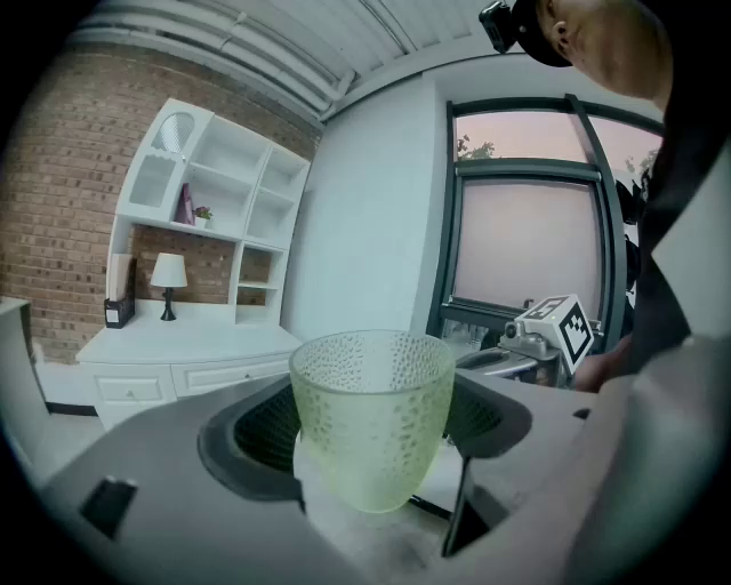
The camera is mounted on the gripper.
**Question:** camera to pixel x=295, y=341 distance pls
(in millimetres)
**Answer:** 878 millimetres

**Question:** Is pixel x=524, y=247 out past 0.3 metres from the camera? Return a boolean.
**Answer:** true

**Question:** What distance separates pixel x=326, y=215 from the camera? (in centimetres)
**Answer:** 111.5 centimetres

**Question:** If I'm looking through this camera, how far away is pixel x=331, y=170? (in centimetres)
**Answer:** 113.3 centimetres

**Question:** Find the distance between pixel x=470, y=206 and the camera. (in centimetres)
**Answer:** 84.5 centimetres

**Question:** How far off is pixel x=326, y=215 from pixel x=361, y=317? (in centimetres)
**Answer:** 74.4 centimetres

